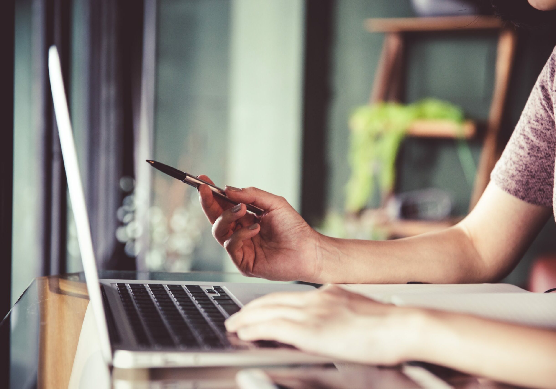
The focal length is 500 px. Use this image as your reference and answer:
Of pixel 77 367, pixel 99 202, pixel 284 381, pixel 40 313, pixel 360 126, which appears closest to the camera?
pixel 284 381

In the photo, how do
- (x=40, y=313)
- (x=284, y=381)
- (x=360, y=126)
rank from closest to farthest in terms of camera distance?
(x=284, y=381) < (x=40, y=313) < (x=360, y=126)

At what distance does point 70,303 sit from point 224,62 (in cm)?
230

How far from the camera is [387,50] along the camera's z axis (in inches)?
103

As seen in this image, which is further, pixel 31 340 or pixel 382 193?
pixel 382 193

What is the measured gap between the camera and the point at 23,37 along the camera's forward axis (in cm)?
137

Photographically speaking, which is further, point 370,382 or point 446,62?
point 446,62

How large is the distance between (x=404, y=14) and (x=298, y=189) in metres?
1.14

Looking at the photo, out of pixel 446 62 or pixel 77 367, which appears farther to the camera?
pixel 446 62

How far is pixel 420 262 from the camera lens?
0.82m

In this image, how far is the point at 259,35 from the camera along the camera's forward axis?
2709 mm

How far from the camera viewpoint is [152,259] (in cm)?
264

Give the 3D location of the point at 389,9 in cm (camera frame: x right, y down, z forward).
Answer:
(63, -104, 278)

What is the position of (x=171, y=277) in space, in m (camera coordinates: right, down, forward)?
(-0.17, 0.13, 0.81)

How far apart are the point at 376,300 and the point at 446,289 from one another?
239 millimetres

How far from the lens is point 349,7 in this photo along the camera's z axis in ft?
9.27

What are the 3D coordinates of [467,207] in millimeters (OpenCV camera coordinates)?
(1055, 73, 2760)

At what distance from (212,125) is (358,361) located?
2453 mm

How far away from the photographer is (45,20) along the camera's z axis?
152 cm

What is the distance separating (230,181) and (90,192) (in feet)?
3.03

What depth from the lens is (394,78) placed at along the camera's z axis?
2.62 m

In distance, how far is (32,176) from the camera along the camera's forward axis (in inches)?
57.6

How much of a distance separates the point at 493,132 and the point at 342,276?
1953mm
